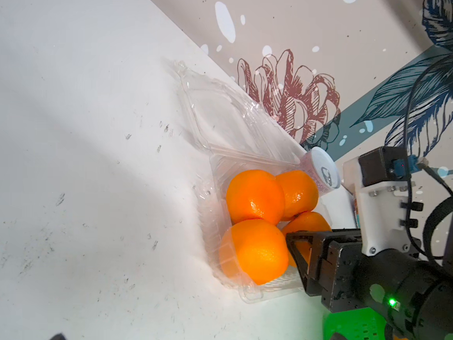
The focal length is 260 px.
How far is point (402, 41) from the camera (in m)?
0.430
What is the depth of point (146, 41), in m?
0.401
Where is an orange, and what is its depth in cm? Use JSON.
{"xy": [258, 254], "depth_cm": 26.5}
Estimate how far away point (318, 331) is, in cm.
36.3
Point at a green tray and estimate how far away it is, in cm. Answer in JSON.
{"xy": [359, 324], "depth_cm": 31.9}
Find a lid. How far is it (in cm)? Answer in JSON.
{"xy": [235, 127], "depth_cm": 44.5}
